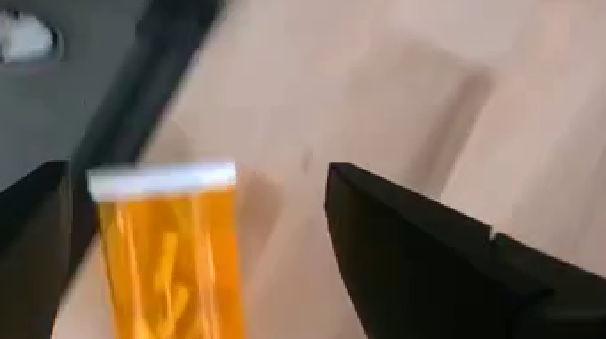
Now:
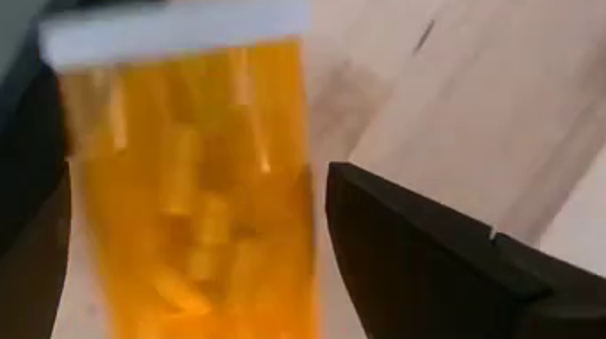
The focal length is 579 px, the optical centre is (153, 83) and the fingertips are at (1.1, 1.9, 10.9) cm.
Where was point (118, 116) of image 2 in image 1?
[129, 233]
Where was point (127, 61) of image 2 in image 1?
[135, 199]
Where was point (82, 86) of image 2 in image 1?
[109, 211]
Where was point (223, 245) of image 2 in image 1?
[181, 318]
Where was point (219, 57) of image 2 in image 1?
[185, 200]
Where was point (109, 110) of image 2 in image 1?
[124, 229]
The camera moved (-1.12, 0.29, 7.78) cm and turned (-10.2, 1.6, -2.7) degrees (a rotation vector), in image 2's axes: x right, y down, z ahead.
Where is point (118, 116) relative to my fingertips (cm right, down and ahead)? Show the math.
In image 1: (129, 233)
Lens distortion: small
Without the rotation = (129, 233) rotated by (10.2, -1.6, 2.7) degrees = (109, 125)
Shift in x = 109 - 118 = -9 px, too small to triangulate
Depth ~ 10.9 cm
Right of the camera = (x - centre x) * depth / focal length = (118 - 153) * 10.9 / 579 = -0.7 cm
Down from the camera = (y - centre y) * depth / focal length = (116 - 83) * 10.9 / 579 = 0.6 cm
From the fingertips = (right, down, depth) - fingertips = (-0.7, 0.6, 10.9) - (1.1, 1.9, 10.9) = (-1.8, -1.3, 0.0) cm
Would the fingertips close on that exact spot? maybe
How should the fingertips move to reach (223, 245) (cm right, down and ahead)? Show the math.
In image 1: (181, 318)
Lens distortion: small
Without the rotation = (181, 318) rotated by (10.2, -1.6, 2.7) degrees = (156, 205)
Shift in x = 156 - 223 = -67 px
Pixels from centre = 156 - 153 = 3 px
Depth = (focal length * move right - pixels from centre * move ahead) / shift = (579 * (-1.12) - 3 * 7.78) / (-67) = (-648.48 - 23.34) / (-67) = -671.82 / (-67) = 10.0 cm
Right of the camera = (x - centre x) * depth / focal length = (223 - 153) * 10.0 / 579 = 1.2 cm
Down from the camera = (y - centre y) * depth / focal length = (245 - 83) * 10.0 / 579 = 2.8 cm
From the fingertips = (right, down, depth) - fingertips = (1.2, 2.8, 10.0) - (1.1, 1.9, 10.9) = (0.1, 0.9, -0.9) cm
Would the fingertips close on that exact spot? yes
